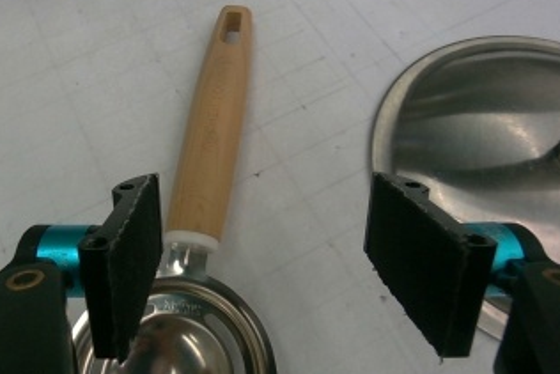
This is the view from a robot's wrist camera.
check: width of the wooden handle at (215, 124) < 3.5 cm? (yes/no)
Yes.
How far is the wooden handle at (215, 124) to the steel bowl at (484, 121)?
Around 117 mm.
